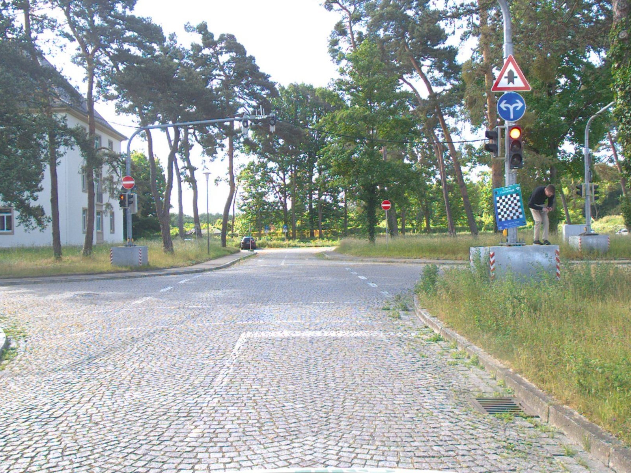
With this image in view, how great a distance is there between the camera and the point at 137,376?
23.4 feet

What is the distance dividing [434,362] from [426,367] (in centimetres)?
34

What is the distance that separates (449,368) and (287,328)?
136 inches

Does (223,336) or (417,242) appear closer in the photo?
(223,336)

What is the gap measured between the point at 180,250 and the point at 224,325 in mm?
28616

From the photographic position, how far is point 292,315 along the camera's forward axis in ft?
39.0

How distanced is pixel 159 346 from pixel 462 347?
4247mm

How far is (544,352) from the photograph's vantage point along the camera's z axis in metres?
7.11

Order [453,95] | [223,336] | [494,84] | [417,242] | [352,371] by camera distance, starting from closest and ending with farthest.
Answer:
[352,371] < [223,336] < [494,84] < [417,242] < [453,95]

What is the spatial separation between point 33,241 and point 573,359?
5312cm

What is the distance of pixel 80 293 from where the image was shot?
18.4 meters

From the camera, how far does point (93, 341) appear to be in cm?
1000

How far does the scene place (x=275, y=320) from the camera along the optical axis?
450 inches

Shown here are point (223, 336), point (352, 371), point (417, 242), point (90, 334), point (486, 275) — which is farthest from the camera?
point (417, 242)

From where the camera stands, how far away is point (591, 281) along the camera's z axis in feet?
35.7

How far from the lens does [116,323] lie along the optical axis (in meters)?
12.1

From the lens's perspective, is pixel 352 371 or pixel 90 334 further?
pixel 90 334

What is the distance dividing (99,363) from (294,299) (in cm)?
718

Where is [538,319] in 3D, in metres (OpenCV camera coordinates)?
(2.90, 1.03, 8.30)

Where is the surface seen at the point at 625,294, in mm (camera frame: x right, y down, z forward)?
(5325, 954, 10967)

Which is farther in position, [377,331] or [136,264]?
[136,264]

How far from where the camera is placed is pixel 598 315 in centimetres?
910

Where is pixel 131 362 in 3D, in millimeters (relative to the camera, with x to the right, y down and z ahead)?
(-2313, 1517, 8010)
